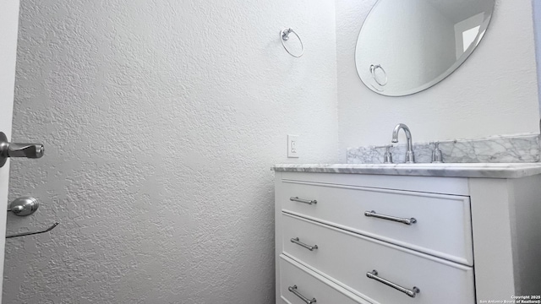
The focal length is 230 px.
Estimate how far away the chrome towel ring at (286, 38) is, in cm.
133.8
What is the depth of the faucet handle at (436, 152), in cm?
100.6
